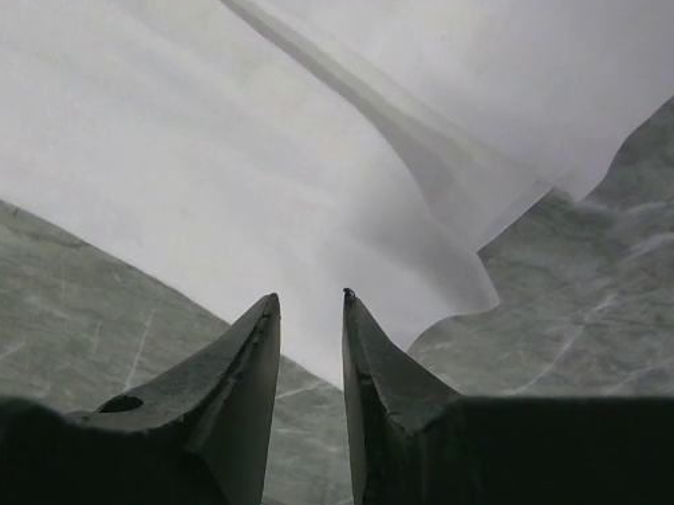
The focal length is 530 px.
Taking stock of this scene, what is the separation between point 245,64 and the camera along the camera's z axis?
0.155 metres

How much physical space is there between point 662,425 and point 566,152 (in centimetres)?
14.0

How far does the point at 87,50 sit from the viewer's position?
159mm

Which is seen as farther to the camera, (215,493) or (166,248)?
(166,248)

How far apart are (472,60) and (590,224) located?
0.232 ft

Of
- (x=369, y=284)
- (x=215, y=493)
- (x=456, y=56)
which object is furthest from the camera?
(x=369, y=284)

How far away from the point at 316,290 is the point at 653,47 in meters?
0.140

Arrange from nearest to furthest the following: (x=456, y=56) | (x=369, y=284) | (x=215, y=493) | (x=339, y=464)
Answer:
(x=215, y=493) → (x=456, y=56) → (x=369, y=284) → (x=339, y=464)

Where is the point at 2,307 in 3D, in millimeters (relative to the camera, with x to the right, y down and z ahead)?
(-171, 28, 265)

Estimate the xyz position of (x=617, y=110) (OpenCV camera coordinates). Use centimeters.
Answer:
(7.9, -4.0, 14.8)

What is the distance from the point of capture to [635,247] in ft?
0.585

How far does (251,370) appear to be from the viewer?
0.103 m

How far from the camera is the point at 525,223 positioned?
17.9 cm

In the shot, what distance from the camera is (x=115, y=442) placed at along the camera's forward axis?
44 mm

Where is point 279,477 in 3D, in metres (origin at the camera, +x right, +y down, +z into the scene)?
(-0.038, 0.149, 0.349)

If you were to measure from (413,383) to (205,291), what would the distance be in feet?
0.524

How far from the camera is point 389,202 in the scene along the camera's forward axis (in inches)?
7.16

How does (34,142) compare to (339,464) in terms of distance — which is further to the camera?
(339,464)

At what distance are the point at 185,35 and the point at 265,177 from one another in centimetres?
5.2

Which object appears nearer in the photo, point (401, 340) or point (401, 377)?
point (401, 377)

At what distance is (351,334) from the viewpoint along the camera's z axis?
121 millimetres

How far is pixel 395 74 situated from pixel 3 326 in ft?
0.820

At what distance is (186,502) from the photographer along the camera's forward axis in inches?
2.45
